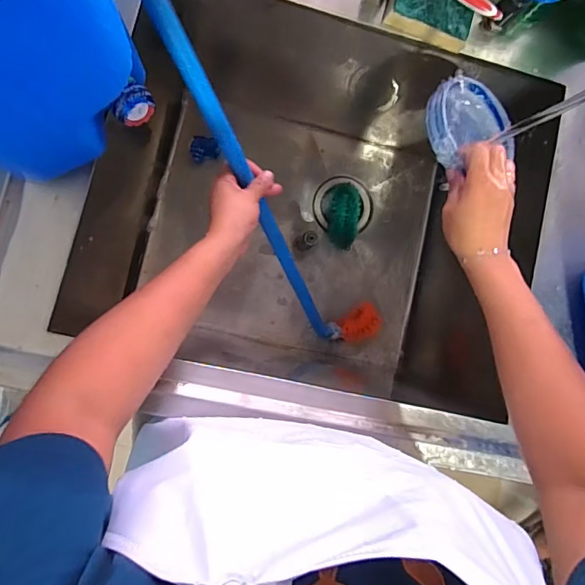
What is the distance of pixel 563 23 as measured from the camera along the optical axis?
57.1cm

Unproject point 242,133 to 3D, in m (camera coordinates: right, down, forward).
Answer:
(-0.103, -0.333, 0.930)

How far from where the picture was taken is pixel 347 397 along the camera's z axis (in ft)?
1.759

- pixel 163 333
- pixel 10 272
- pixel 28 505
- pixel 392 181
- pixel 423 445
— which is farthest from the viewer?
pixel 392 181

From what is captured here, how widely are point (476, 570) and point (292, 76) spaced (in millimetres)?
846

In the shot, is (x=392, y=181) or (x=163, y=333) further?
(x=392, y=181)

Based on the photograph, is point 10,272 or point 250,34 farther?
point 250,34

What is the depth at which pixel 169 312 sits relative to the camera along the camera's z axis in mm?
432

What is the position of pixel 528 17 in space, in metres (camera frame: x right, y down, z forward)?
(0.296, -0.345, 0.540)

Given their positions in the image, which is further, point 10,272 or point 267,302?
point 267,302

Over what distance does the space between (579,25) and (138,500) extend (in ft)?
2.302

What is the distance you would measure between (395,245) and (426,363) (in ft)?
0.770

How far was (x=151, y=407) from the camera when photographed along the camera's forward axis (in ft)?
1.625

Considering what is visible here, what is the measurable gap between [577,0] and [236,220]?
20.58 inches

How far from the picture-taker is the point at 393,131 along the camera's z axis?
2.882 ft

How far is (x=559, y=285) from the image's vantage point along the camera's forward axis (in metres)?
0.555

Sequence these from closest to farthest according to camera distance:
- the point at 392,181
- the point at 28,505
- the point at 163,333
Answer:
the point at 28,505
the point at 163,333
the point at 392,181

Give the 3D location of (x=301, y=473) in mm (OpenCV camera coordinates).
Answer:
(6, 115, 311)

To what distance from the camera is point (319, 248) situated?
0.877 m

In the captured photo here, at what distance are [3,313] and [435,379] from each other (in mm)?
646

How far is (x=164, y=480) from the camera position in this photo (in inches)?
11.59

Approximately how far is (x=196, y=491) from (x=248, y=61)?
2.596 feet

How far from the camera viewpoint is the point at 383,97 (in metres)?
0.855
